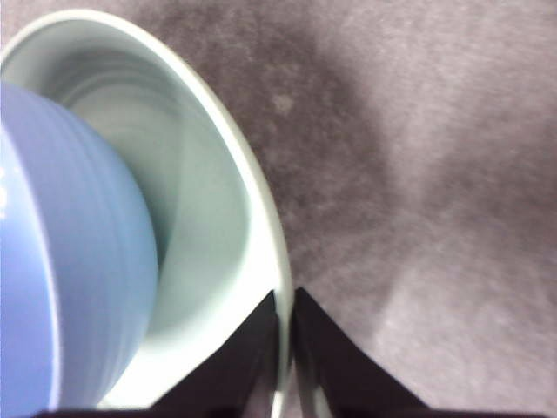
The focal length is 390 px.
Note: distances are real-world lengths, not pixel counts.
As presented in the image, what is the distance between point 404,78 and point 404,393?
0.323 ft

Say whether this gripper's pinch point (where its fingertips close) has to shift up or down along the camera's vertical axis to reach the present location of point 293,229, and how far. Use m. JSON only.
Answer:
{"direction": "up", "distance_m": 0.021}

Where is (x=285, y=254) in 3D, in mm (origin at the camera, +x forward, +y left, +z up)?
(111, 0, -13)

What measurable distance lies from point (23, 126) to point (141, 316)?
64 millimetres

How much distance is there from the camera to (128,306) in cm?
11.7

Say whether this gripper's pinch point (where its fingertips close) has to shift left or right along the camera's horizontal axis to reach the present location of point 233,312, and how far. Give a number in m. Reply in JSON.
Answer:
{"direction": "left", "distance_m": 0.019}

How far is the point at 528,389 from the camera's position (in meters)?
0.121

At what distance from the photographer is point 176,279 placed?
152 millimetres

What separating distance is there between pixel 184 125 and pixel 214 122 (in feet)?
0.114

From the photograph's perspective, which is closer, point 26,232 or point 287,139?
point 287,139

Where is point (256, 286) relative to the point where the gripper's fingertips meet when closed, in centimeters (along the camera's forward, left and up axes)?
(0.7, 1.1, 0.3)

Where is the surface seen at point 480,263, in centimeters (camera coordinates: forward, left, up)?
(12.5, -6.2, -1.8)

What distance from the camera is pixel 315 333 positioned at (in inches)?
3.59

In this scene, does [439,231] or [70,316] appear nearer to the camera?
[70,316]

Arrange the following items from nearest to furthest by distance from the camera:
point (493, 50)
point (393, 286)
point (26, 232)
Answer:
point (493, 50), point (393, 286), point (26, 232)

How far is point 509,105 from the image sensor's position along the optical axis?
117 millimetres

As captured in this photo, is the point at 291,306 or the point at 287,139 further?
the point at 287,139

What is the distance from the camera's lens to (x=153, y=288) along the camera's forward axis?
13.4 centimetres

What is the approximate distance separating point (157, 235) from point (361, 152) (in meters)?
0.085

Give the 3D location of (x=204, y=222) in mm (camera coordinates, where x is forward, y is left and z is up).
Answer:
(144, 30, -5)

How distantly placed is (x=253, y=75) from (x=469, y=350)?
125 millimetres

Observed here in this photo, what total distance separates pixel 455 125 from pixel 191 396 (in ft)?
0.352

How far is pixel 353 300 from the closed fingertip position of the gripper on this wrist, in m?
0.033

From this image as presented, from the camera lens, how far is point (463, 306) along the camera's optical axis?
0.128 meters

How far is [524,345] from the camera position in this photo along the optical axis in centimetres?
12.1

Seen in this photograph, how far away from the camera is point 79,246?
0.330ft

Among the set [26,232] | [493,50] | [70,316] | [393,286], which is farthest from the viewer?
[26,232]
